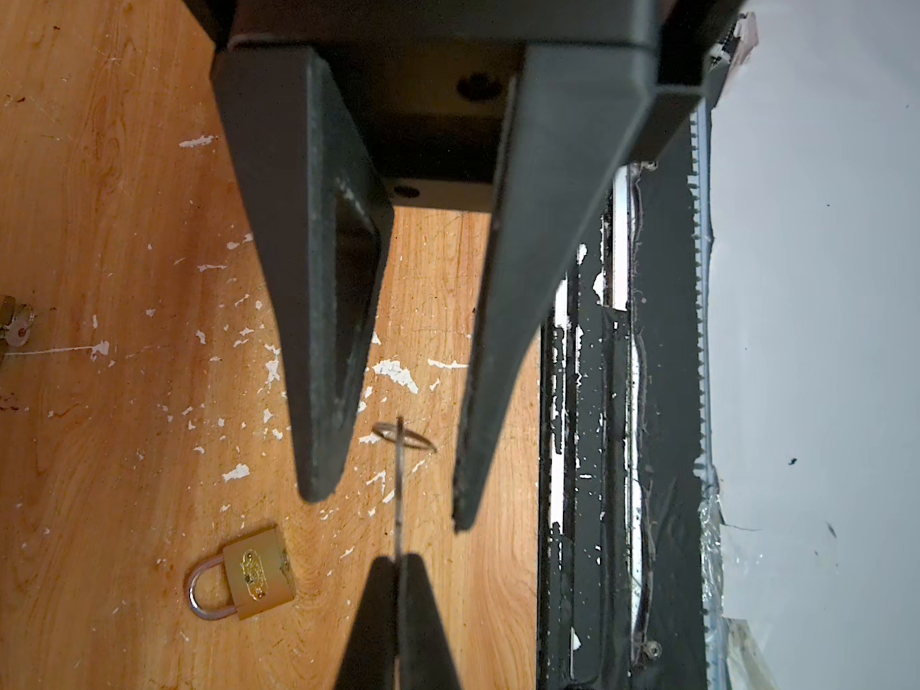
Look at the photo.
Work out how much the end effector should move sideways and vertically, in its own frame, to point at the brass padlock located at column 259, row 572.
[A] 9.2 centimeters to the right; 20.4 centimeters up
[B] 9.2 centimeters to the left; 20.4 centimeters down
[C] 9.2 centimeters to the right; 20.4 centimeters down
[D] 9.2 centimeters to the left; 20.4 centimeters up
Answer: B
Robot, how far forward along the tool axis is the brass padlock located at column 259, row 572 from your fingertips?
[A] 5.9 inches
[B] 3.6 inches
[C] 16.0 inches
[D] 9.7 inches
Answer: A
